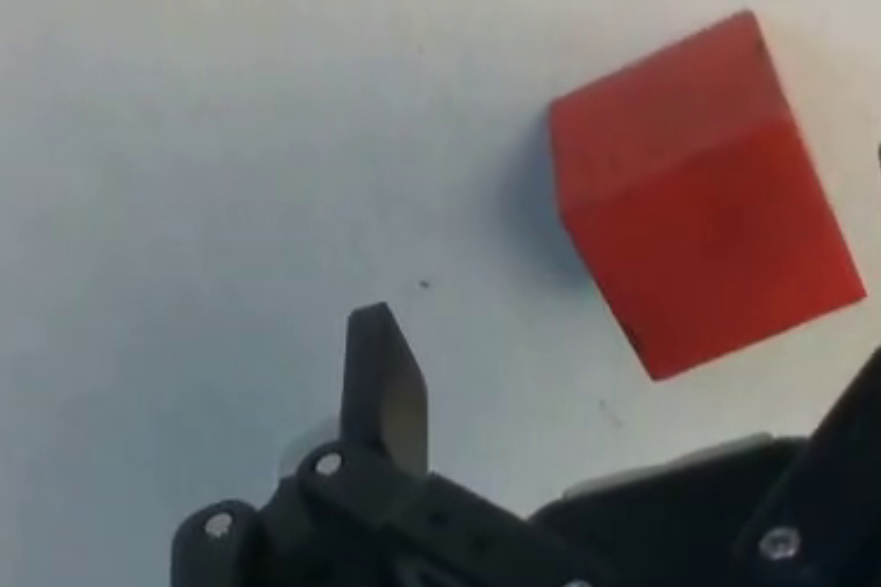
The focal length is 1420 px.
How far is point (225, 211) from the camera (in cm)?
34.3
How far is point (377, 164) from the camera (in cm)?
33.4
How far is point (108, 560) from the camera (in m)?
0.415
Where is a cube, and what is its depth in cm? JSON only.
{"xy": [706, 192], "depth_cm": 28.2}
